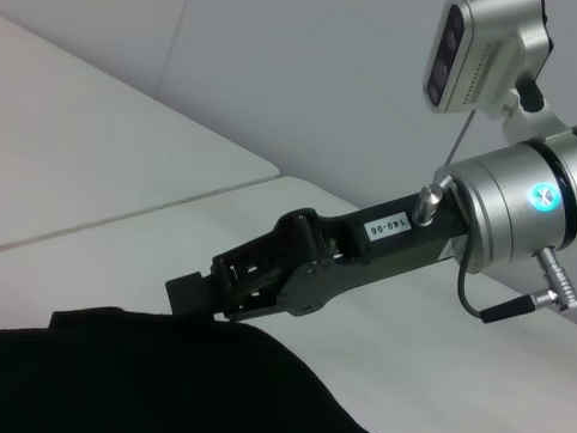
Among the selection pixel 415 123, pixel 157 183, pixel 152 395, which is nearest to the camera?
pixel 152 395

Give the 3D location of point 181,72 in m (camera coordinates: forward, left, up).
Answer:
(0.937, 0.138, 0.187)

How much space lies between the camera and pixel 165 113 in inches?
35.63

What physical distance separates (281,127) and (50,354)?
589 mm

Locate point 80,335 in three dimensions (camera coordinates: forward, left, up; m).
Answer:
(0.375, 0.107, -0.062)

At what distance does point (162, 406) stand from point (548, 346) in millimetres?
457

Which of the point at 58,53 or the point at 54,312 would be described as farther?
the point at 58,53

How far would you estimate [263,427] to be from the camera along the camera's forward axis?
0.372 metres

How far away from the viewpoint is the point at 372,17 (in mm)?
834

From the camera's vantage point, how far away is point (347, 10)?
0.842 meters

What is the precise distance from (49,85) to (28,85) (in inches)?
1.29

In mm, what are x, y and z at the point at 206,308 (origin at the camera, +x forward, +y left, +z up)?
(392, 44, -49)

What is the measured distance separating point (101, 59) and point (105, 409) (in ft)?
2.379

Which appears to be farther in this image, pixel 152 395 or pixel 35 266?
pixel 35 266

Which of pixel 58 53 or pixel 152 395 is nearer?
pixel 152 395

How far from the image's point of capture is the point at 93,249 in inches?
20.36

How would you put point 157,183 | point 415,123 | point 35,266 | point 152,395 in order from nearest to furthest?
point 152,395 → point 35,266 → point 157,183 → point 415,123

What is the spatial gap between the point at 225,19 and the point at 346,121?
19.8cm

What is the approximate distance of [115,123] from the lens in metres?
0.790

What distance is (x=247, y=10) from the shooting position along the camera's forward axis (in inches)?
34.91

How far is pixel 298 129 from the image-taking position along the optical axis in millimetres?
895

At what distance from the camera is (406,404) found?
492mm
